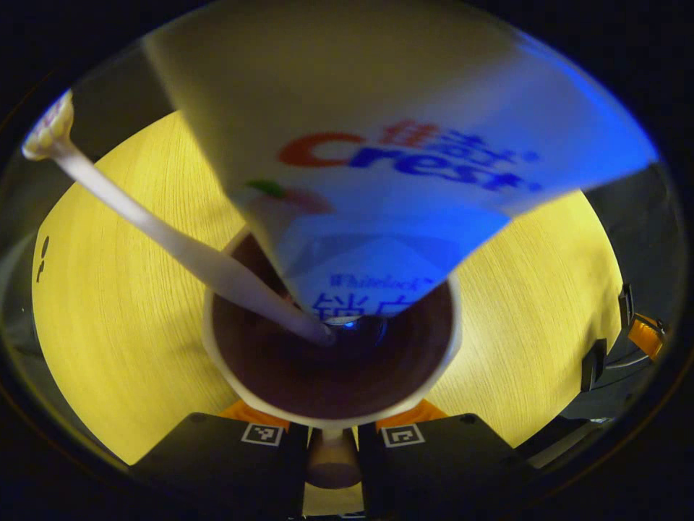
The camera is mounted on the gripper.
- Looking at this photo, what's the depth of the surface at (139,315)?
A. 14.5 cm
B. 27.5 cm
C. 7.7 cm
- A. 14.5 cm
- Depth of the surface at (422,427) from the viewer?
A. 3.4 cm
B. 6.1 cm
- B. 6.1 cm
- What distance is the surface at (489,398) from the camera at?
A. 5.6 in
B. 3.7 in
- A. 5.6 in
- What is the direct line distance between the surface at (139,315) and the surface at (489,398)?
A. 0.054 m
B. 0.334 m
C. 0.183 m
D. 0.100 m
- B. 0.334 m
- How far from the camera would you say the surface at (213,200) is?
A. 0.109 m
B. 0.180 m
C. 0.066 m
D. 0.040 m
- B. 0.180 m
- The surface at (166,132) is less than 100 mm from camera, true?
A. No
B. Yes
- A. No
